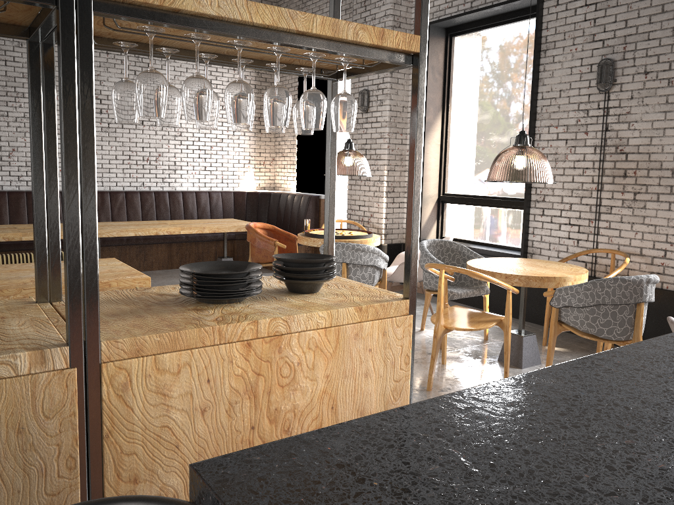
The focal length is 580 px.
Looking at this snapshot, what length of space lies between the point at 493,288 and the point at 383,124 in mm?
2512

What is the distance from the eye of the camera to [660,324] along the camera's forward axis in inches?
197

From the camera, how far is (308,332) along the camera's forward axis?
201cm

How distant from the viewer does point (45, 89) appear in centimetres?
199

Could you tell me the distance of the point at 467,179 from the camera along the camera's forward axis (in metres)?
7.18

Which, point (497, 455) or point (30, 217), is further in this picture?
point (30, 217)

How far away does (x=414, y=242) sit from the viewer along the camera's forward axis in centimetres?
225

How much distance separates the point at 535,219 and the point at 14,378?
541 cm

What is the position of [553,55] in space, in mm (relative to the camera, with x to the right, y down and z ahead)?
(2148, -1834, 5781)

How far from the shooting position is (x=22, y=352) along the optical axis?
1514 millimetres

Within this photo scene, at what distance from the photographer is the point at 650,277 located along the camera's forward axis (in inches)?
149

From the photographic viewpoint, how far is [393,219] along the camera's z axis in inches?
301

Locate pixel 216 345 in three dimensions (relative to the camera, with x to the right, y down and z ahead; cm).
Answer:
(-38, 33, 182)

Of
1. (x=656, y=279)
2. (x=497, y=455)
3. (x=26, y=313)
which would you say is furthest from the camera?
(x=656, y=279)

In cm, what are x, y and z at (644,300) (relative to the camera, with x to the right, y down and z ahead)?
(200, 39, 380)

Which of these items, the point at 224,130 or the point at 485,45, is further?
the point at 224,130

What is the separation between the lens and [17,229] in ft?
22.2

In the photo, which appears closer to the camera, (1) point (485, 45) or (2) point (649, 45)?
(2) point (649, 45)

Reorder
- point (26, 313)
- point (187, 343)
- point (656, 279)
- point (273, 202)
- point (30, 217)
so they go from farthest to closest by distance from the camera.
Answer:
point (273, 202) → point (30, 217) → point (656, 279) → point (26, 313) → point (187, 343)

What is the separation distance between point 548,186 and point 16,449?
5400 millimetres

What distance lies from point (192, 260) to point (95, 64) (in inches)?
128

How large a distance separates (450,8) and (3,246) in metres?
6.25

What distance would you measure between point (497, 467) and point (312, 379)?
3.91ft
